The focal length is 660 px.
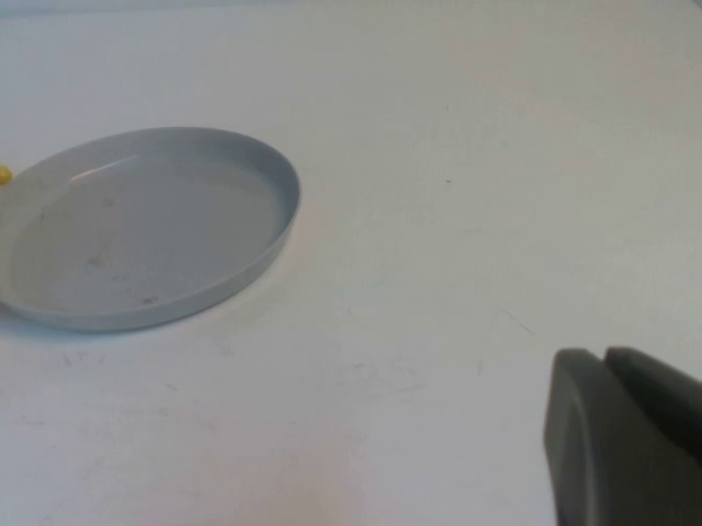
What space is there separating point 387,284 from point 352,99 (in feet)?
0.74

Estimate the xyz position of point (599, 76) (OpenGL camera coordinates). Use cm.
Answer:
(20.1, 16.2, -53.9)

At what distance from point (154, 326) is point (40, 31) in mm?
476

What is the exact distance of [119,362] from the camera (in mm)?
317

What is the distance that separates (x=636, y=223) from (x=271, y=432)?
244 millimetres

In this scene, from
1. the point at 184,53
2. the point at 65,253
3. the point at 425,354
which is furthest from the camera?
the point at 184,53

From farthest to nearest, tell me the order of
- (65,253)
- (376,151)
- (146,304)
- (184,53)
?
1. (184,53)
2. (376,151)
3. (65,253)
4. (146,304)

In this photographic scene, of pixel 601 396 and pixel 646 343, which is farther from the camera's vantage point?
pixel 646 343

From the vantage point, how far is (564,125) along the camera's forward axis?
18.83 inches

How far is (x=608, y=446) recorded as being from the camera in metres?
0.08

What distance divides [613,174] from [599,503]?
0.39 meters

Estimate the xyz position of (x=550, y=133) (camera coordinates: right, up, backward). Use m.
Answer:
(0.141, 0.102, -0.471)

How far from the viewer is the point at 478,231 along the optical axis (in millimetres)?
385

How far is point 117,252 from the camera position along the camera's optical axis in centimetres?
38.0

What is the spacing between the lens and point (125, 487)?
0.869ft

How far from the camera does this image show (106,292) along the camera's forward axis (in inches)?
13.93

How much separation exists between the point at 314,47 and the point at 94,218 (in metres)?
0.29

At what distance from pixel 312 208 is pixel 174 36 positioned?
33.0cm

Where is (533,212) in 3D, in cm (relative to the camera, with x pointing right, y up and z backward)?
(11.0, 3.9, -39.8)

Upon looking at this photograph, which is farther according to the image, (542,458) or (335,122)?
(335,122)

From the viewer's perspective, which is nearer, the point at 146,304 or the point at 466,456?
the point at 466,456

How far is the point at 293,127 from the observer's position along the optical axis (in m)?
0.49

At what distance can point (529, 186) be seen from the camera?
16.49 inches
